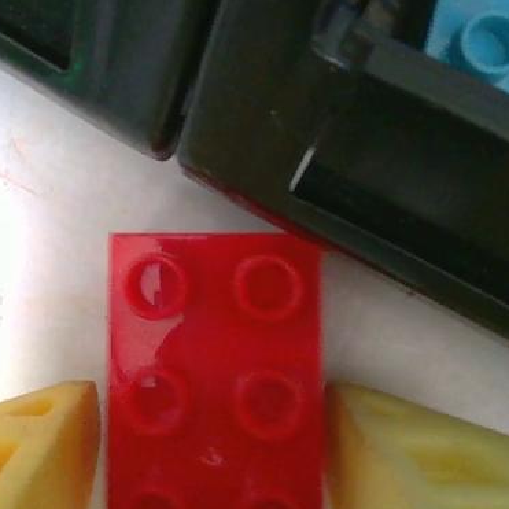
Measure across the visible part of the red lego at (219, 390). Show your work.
Actual span ≈ 3.2 cm
Edges: (109, 390), (321, 390)
Apparent span = 321 - 109 = 212 px
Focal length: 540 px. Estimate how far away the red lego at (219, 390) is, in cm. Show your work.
Depth = focal length × actual span / apparent span = 540 × 3.2 / 212 = 8.2 cm
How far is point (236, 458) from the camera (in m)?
0.080
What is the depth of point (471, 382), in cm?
9.3
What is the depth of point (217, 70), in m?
0.057
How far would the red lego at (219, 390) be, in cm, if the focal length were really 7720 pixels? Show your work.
Depth = focal length × actual span / apparent span = 7720 × 3.2 / 212 = 116.5 cm
